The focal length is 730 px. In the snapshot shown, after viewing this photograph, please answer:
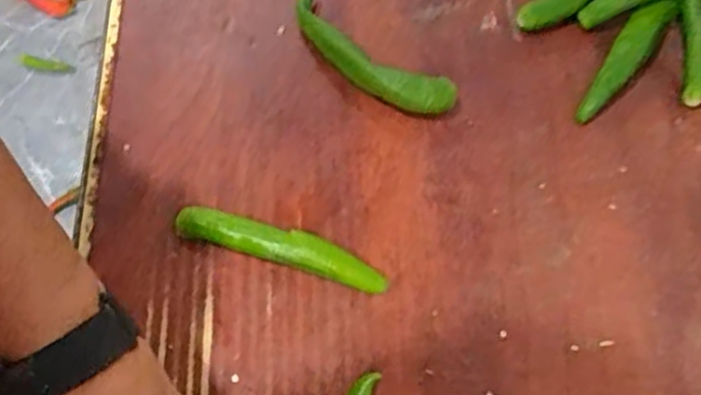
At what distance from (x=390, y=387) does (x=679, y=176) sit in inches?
8.56

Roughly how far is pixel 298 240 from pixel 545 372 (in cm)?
15.0

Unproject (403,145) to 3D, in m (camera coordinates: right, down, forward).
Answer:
(0.032, -0.032, 0.462)

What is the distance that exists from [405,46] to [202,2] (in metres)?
0.143

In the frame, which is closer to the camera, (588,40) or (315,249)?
(315,249)

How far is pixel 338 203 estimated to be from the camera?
1.449ft

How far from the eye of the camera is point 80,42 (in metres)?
1.431

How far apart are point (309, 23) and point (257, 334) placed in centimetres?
21.2

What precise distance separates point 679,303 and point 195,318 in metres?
0.267

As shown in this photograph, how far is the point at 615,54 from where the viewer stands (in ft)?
1.591

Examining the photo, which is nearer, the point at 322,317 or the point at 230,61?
the point at 322,317

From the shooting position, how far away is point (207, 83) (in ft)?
1.593

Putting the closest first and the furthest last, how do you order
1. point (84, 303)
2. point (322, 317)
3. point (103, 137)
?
1. point (84, 303)
2. point (322, 317)
3. point (103, 137)

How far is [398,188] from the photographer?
44.7 centimetres

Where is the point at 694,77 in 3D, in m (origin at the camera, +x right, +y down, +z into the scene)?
(0.209, -0.073, 0.477)

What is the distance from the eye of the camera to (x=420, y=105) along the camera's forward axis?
17.94 inches

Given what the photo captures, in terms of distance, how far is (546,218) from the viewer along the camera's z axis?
44.0 cm

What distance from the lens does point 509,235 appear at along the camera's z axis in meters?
0.435

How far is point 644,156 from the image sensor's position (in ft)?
1.506

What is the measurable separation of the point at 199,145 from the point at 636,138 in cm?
26.8

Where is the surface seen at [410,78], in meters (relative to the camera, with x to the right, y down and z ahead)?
(0.036, -0.072, 0.457)

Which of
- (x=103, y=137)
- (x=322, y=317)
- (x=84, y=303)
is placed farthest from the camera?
(x=103, y=137)

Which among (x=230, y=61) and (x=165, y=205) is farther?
(x=230, y=61)
